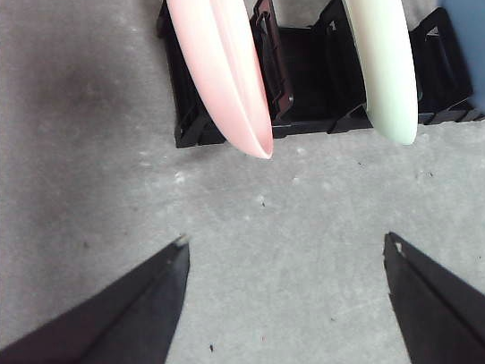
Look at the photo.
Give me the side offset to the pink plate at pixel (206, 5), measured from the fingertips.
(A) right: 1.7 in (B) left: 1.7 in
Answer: B
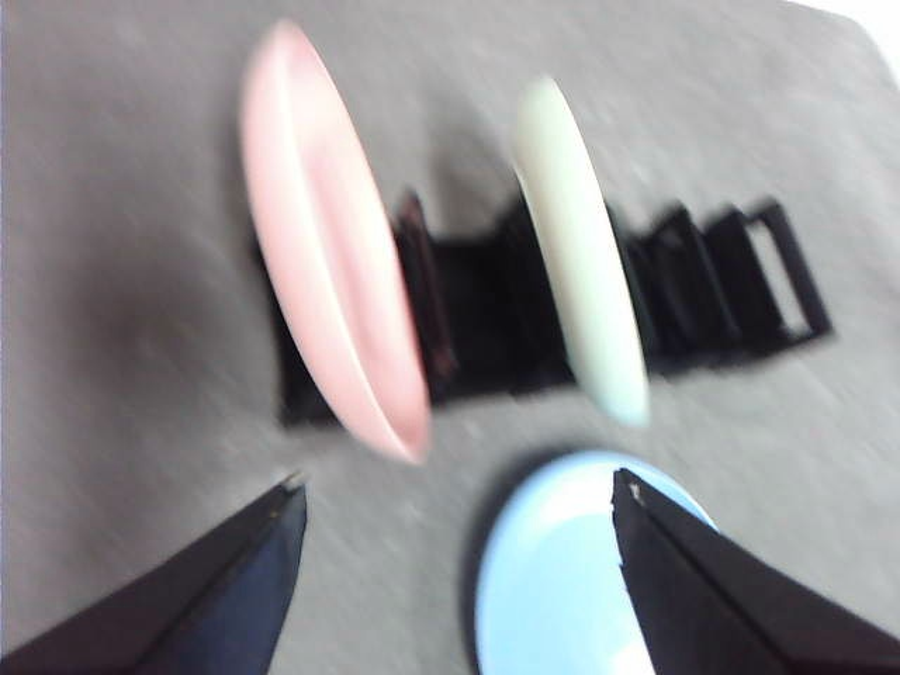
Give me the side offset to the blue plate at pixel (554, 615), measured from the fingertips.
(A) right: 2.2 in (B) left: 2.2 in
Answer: A
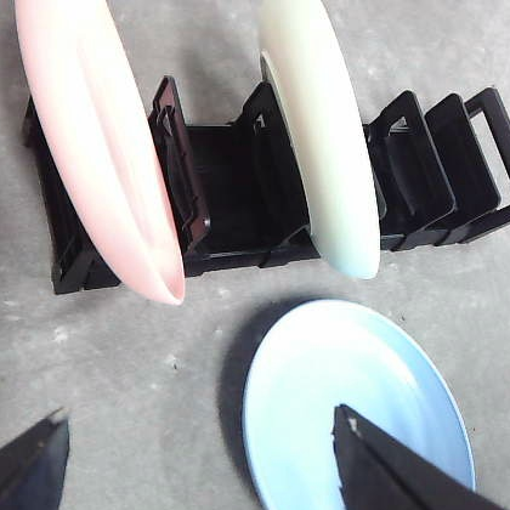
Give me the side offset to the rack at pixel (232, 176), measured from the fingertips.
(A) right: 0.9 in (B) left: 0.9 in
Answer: A
